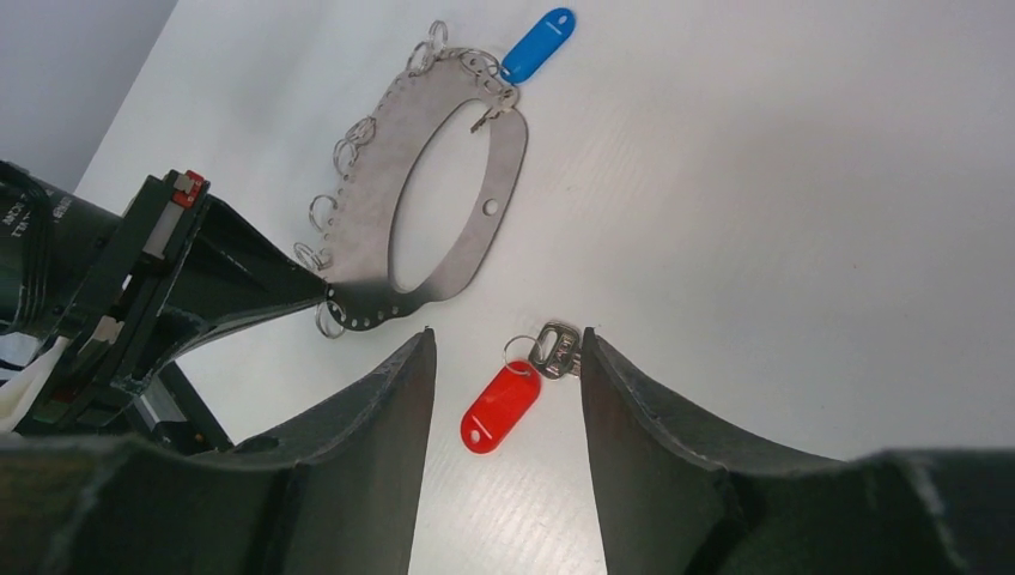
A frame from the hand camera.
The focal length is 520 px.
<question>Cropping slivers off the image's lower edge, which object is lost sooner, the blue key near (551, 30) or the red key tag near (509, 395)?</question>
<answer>the red key tag</answer>
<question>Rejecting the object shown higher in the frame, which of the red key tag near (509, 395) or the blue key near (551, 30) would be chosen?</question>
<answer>the red key tag</answer>
